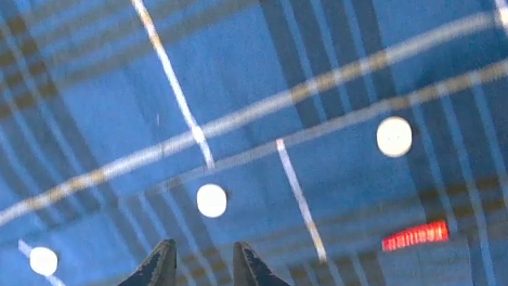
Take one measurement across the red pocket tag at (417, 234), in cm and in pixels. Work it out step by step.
Physical span ≈ 2.7 cm
Opposite edges: (381, 242), (448, 229)
Span in the image = √((448 − 381)² + (242 − 229)²) = 68 px
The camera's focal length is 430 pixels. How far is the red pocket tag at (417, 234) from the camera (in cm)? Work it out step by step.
Depth = focal length × physical span ÷ span in the image = 430 × 2.7 ÷ 68 = 17.1 cm
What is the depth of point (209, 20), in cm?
15.8
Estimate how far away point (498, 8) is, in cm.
14.7
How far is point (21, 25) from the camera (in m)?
0.163
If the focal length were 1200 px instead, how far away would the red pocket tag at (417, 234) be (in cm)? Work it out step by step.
Depth = focal length × physical span ÷ span in the image = 1200 × 2.7 ÷ 68 = 47.6 cm
